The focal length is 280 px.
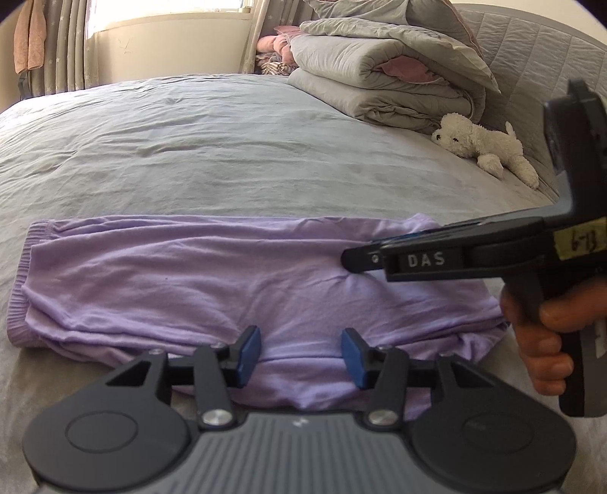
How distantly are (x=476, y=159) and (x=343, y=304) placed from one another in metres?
0.677

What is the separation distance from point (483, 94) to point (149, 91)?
1123 mm

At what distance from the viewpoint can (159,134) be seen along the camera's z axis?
1.262 feet

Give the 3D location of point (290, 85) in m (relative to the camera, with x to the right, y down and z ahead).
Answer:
(-0.037, -0.744, 0.985)

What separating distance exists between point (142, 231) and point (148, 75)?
7.680 ft

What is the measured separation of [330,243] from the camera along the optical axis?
0.698 feet

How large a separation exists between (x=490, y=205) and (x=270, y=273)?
1.400 ft

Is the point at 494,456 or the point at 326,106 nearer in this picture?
the point at 494,456

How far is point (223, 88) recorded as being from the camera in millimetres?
757

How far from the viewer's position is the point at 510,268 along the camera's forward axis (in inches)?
3.72

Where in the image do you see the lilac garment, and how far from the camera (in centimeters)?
[213, 281], 17.2 centimeters

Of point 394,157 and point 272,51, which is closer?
point 394,157

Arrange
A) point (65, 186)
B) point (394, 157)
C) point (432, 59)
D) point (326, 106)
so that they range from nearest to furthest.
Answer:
point (65, 186) → point (394, 157) → point (432, 59) → point (326, 106)

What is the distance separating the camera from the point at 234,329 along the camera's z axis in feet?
0.509

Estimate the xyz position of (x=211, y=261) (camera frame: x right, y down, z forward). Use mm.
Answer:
(-58, -5, 182)

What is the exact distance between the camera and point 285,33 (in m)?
1.442

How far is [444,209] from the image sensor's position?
0.346 metres

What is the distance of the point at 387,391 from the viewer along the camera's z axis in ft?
0.234
